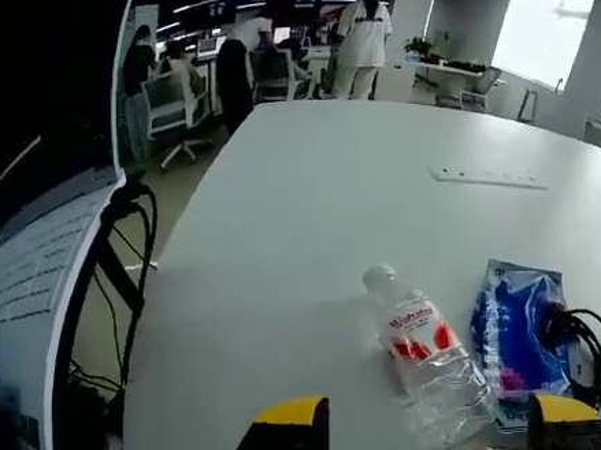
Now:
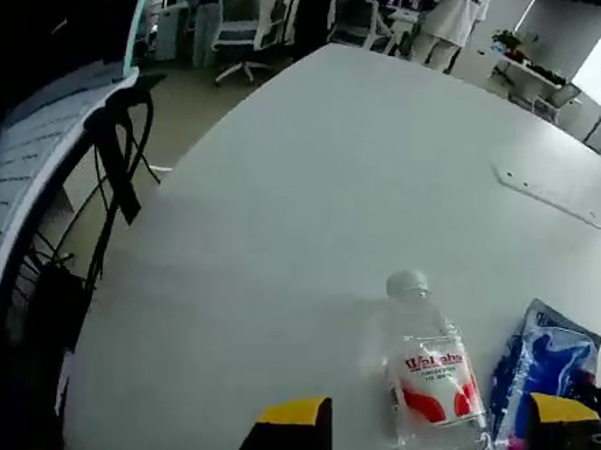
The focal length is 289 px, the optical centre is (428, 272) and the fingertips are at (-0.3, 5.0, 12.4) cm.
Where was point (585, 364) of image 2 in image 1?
[549, 296]
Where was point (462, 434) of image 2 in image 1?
[450, 366]
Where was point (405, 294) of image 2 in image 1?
[377, 282]
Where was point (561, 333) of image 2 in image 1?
[516, 276]
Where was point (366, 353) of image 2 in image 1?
[362, 338]
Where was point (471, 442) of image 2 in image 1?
[459, 369]
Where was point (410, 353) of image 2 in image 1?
[391, 317]
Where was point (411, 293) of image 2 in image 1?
[381, 280]
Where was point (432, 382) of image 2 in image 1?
[413, 331]
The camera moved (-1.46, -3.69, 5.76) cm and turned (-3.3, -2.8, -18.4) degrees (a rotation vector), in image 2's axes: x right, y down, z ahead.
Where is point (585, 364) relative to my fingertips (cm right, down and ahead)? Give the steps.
Match in image 1: (549, 296)
Lens distortion: too large to triangulate
Depth ≈ 24.1 cm
Right of the camera ≈ 15.2 cm
Down from the camera ≈ 8.9 cm
Offset = (right, down, depth) − fingertips = (15.2, 8.9, 24.1) − (-0.3, 5.0, 12.4) = (15.5, 3.9, 11.7) cm
If I closed now, would that point be between the fingertips? no
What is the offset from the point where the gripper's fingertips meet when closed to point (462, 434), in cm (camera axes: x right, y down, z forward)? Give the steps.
Match in image 1: (450, 366)
Lens distortion: too large to triangulate
Depth ≈ 15.1 cm
Right of the camera ≈ 2.0 cm
Down from the camera ≈ 9.6 cm
Offset = (right, down, depth) − fingertips = (2.0, 9.6, 15.1) − (-0.3, 5.0, 12.4) = (2.3, 4.6, 2.7) cm
If I closed now, would that point be between the fingertips? no
